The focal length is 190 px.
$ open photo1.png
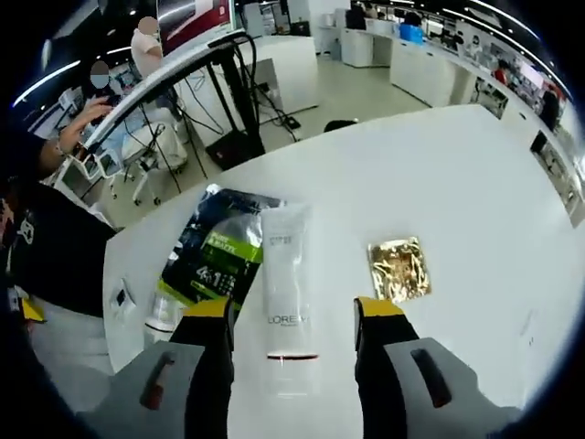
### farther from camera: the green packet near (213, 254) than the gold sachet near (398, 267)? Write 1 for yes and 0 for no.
1

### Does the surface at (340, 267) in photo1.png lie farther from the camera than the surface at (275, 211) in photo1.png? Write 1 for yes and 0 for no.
0

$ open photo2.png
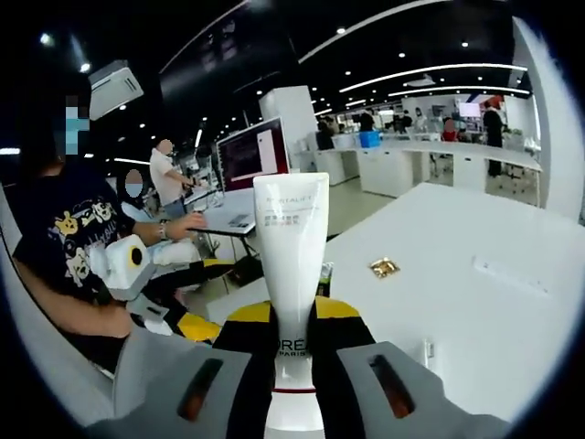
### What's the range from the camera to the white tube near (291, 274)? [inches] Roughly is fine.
~4 inches

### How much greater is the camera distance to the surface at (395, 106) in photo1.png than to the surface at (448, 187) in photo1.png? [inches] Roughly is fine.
~57 inches

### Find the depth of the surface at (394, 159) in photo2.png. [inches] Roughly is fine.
~95 inches

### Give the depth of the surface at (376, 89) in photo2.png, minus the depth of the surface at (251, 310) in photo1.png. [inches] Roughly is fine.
177 inches

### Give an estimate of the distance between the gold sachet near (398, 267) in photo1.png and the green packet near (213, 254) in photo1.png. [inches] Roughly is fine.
~8 inches

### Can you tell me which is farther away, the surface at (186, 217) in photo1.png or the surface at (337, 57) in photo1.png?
the surface at (337, 57) in photo1.png

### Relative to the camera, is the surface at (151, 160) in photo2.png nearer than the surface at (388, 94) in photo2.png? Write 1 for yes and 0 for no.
1

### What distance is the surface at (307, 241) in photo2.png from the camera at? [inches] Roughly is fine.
~4 inches

